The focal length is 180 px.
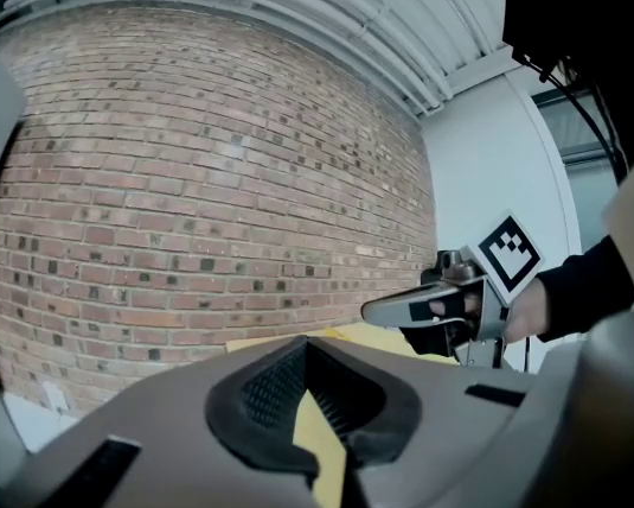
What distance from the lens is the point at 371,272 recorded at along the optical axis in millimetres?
922

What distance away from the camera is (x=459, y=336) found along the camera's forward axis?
0.507ft

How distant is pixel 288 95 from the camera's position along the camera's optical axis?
2.272 feet

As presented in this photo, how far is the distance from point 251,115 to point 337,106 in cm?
56.3

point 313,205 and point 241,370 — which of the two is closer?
point 241,370

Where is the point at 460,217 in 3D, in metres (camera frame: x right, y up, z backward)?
(1.268, 0.313, -1.341)

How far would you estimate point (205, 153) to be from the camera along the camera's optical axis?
1.639ft

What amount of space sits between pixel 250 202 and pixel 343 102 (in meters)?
0.91

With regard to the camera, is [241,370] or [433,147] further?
[433,147]

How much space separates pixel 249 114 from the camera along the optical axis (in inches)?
23.12

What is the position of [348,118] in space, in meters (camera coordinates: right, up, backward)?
(0.202, 0.814, -0.915)

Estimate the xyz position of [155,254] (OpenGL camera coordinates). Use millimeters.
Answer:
(-477, -3, -415)

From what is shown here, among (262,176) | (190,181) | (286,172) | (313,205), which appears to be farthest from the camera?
(313,205)

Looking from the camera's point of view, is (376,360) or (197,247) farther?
(197,247)

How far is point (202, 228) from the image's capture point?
497mm

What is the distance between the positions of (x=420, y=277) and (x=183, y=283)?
141.3 cm

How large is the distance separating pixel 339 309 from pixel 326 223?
38.8 cm

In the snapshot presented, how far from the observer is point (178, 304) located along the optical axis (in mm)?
446

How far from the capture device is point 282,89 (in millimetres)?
675

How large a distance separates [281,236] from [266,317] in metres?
0.30

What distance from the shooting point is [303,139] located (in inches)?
28.68

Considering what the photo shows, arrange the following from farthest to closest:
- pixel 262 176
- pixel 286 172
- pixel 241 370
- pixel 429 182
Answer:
pixel 429 182 → pixel 286 172 → pixel 262 176 → pixel 241 370

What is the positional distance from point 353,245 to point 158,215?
0.79 m
